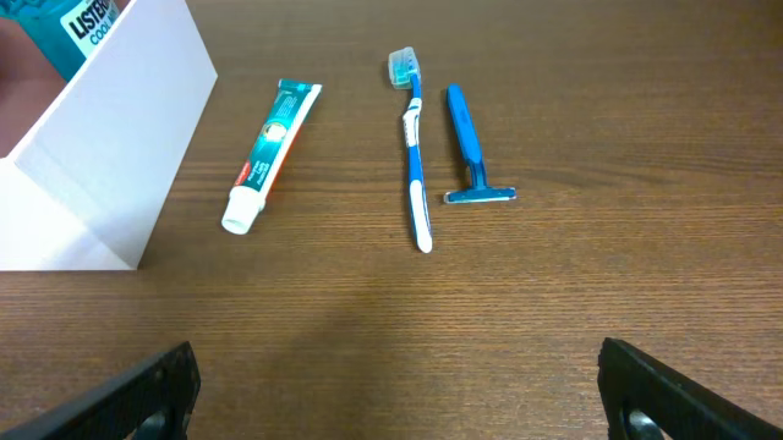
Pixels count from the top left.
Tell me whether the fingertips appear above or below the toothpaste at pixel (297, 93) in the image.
below
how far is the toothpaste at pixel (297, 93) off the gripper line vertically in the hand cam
up by 3.2cm
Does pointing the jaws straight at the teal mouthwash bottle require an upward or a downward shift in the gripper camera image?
up
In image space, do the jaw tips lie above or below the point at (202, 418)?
above
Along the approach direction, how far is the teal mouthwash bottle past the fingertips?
16.4cm
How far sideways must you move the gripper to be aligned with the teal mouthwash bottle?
left by 17.5cm
